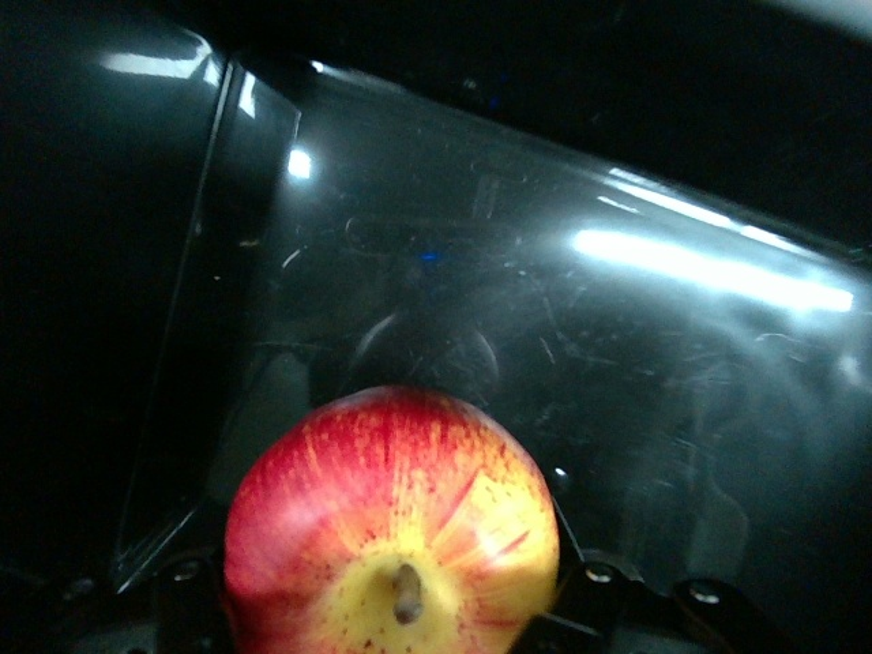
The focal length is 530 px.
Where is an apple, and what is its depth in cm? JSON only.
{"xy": [393, 538], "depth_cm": 9.7}
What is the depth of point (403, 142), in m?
0.17
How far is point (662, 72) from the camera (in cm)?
10.7
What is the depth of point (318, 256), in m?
0.18
